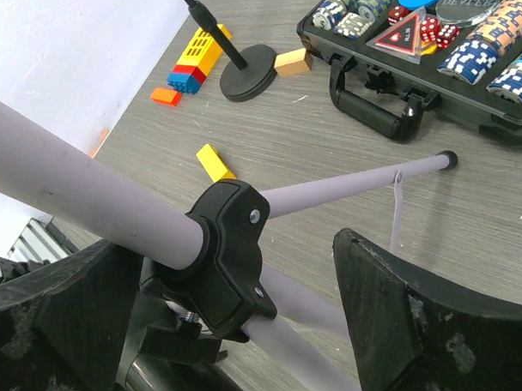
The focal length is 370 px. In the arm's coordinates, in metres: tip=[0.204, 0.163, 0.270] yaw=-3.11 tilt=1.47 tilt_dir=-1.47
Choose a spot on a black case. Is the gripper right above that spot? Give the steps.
Black case: pixel (512, 123)
Spot straight below the gripper: (237, 231)
Error right in the picture ≈ 0.142 m
Error up in the picture ≈ 0.151 m
Picture right, in the arm's axes = (cos(yaw), sin(yaw)) = (cos(-3.11), sin(-3.11)) = (-1.000, -0.032)
Picture up, in the arm's axes = (-sin(yaw), cos(yaw)) = (0.032, -1.000)
Move = error right · picture right + error up · picture up = 0.142 · (-1.000, -0.032) + 0.151 · (0.032, -1.000) = (-0.137, -0.156) m
Goal = tip + move = (0.204, 0.163) + (-0.137, -0.156) = (0.067, 0.007) m
Distance to move = √((-0.137)² + (-0.156)²) = 0.208 m
Lined up (within 0.02 m)? 0.208 ≥ 0.02, so no
